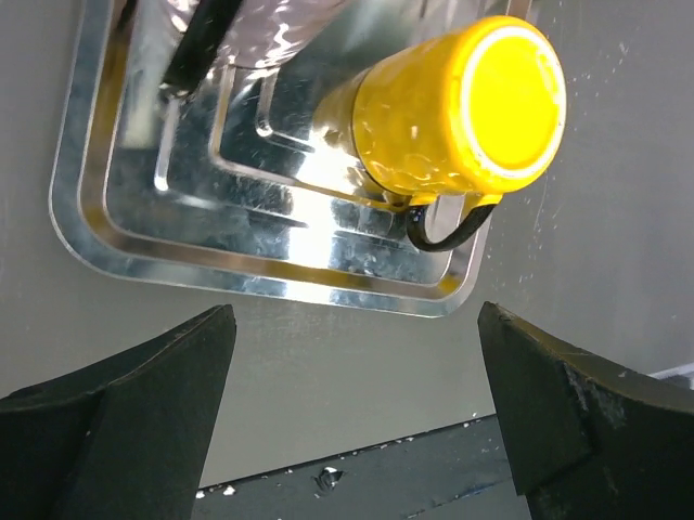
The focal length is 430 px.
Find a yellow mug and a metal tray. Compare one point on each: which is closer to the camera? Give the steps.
Yellow mug: pixel (459, 114), depth ≈ 18.5 cm
Metal tray: pixel (213, 192), depth ≈ 22.5 cm
Compare the depths: 18.5 < 22.5
Closer: yellow mug
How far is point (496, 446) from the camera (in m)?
0.354
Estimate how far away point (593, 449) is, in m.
0.077
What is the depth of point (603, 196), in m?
0.372
